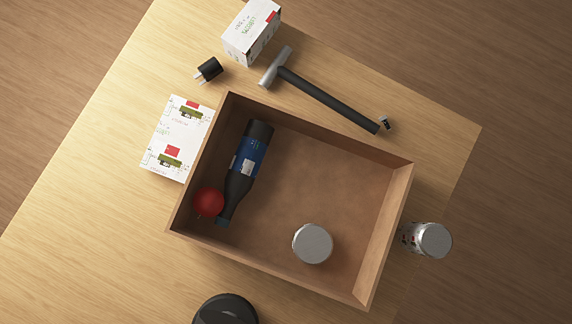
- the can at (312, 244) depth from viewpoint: 0.76 m.
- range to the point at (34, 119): 1.55 m.
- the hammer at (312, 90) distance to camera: 0.82 m.
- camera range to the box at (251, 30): 0.77 m.
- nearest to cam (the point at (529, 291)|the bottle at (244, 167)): The bottle at (244, 167).
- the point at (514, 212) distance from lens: 1.57 m.
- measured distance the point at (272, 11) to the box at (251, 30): 0.06 m.
